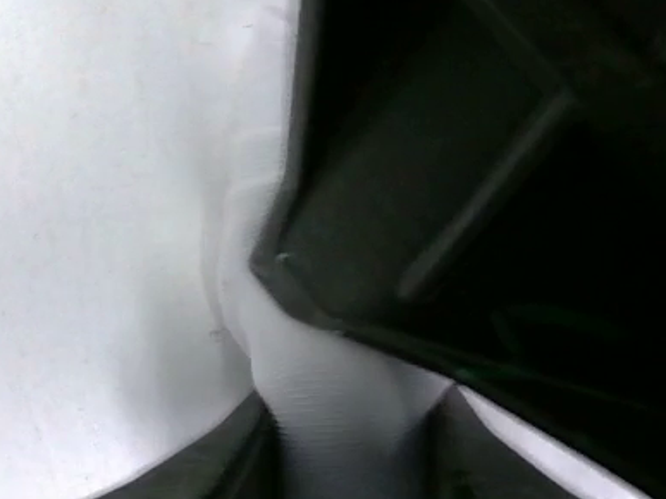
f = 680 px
more remote of pixel (302, 136) and pixel (222, 252) = pixel (222, 252)
more remote of pixel (31, 379) and pixel (415, 145) = pixel (31, 379)
Euclidean distance pixel (302, 136) to pixel (31, 379) = 9.2 cm
range pixel (415, 145) to pixel (33, 6) = 8.4 cm
pixel (71, 200) to pixel (222, 252) dist = 2.9 cm
depth at pixel (222, 202) = 13.6 cm
lens-to-pixel (71, 200) distance = 12.9 cm
